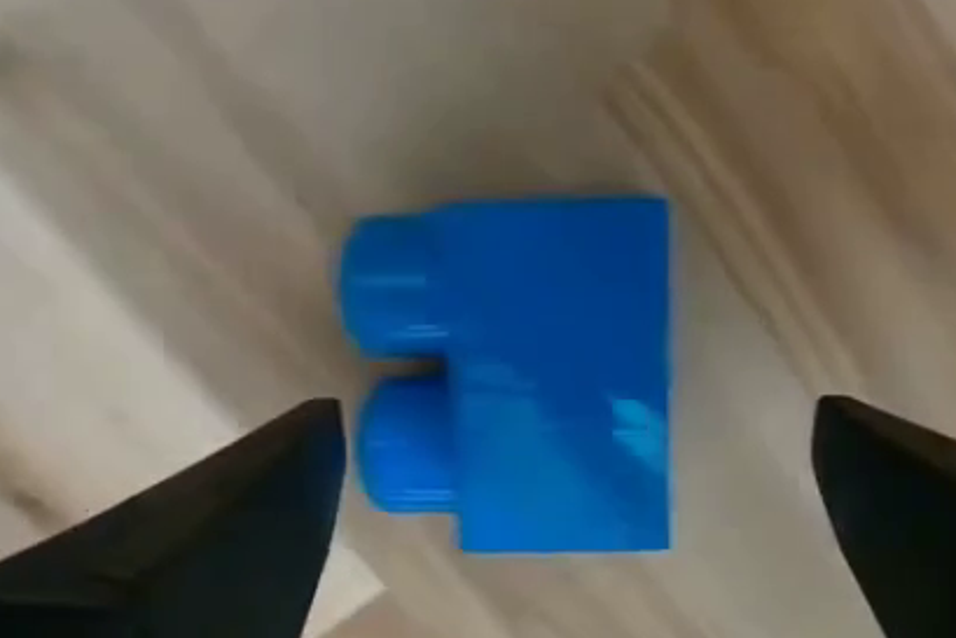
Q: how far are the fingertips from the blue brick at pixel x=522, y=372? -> 25 mm
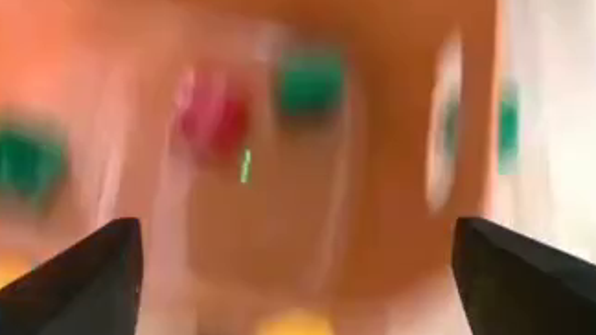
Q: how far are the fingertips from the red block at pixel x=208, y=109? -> 200 mm
